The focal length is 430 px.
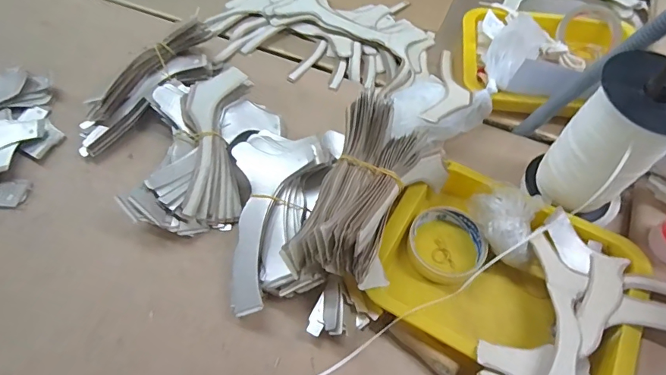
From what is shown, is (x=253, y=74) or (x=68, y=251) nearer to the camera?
(x=68, y=251)

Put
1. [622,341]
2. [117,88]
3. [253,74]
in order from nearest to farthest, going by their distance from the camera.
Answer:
1. [622,341]
2. [117,88]
3. [253,74]

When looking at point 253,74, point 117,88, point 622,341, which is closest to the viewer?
point 622,341

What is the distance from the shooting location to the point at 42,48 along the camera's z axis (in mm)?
646

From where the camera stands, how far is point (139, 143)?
0.56 m

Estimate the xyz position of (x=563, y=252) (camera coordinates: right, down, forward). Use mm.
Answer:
(248, 70, 465)

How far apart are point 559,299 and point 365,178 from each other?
224mm

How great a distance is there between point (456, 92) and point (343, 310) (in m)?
0.33

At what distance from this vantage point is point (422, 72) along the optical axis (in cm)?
64.6

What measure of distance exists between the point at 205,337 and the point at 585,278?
392mm

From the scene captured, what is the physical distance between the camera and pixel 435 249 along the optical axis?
0.49 m

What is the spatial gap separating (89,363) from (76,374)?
0.55 inches

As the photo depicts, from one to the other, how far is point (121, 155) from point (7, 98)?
18.6 cm

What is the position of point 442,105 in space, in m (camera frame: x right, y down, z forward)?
(0.143, -0.108, 0.566)

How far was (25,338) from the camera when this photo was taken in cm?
42.6

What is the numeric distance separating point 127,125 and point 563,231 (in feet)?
1.77

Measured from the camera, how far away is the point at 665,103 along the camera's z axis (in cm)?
37.5

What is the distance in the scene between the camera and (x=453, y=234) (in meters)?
0.50

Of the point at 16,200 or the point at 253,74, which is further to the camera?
the point at 253,74

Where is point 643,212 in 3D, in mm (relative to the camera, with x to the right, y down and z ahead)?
(355, 29, 494)

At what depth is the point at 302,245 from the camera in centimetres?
41.6

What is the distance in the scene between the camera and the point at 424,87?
0.60 m

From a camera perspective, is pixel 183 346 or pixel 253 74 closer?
pixel 183 346
